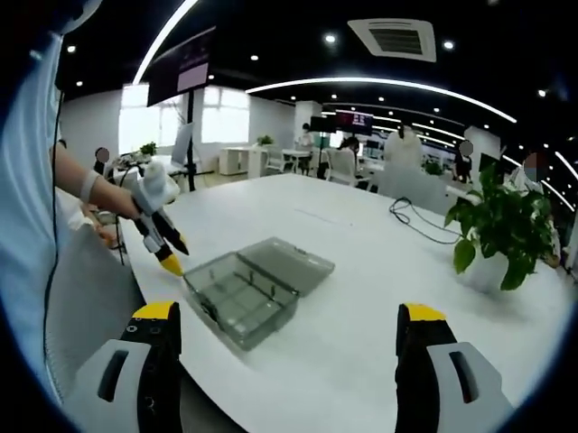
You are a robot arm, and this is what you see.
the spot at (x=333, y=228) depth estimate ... 0.59 m.
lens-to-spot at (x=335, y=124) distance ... 2.59 m.
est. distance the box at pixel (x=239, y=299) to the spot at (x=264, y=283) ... 0.05 m.
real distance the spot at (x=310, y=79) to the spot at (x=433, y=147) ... 4.09 m.
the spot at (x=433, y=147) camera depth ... 4.25 m.
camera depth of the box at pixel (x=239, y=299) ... 0.30 m.
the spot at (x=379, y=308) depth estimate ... 0.29 m.
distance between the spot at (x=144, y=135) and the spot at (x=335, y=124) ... 4.09 m.
